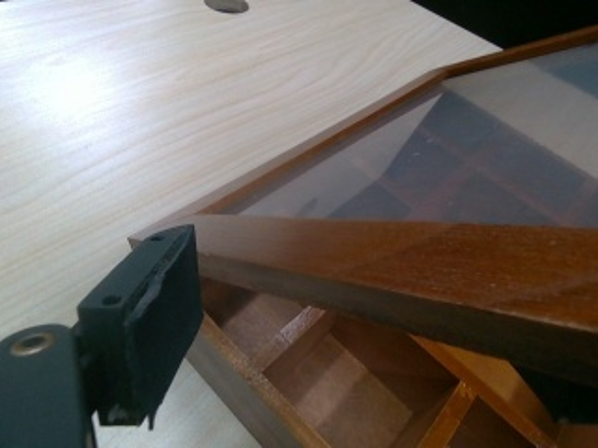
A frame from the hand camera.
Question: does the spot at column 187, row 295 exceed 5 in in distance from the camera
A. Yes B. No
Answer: B

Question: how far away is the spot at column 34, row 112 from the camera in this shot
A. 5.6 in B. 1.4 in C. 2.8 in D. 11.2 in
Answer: D

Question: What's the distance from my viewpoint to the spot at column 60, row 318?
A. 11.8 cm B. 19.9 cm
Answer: B

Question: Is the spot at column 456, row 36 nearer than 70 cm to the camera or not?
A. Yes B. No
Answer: A

